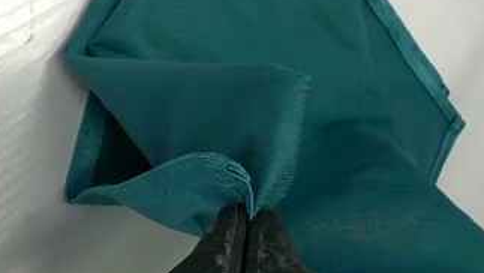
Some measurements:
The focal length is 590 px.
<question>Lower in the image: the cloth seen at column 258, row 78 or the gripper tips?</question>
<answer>the gripper tips</answer>
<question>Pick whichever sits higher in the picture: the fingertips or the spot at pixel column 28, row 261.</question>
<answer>the fingertips</answer>
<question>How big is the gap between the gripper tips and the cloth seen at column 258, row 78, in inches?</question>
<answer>approx 1.5 in</answer>
